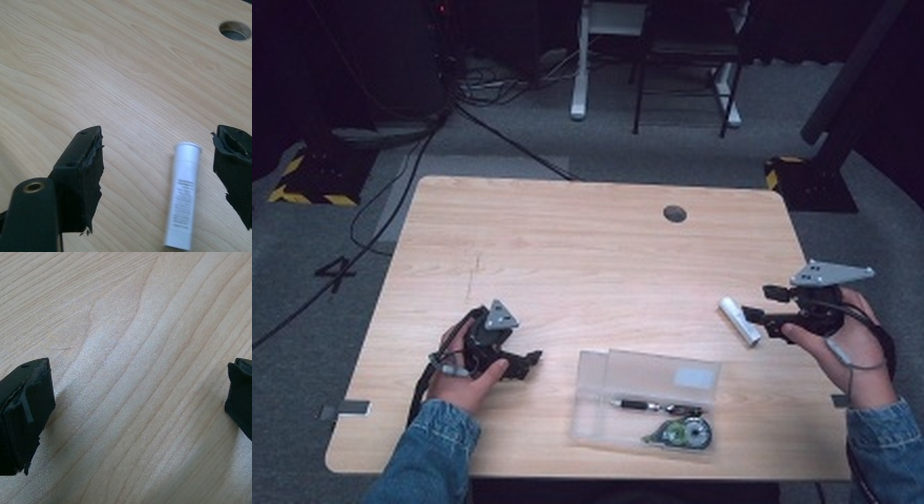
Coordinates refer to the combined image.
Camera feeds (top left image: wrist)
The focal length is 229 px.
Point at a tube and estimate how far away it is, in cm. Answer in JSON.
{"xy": [184, 193], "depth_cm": 18.9}
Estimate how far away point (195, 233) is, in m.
0.194
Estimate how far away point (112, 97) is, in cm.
27.0
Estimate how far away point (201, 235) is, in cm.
19.3
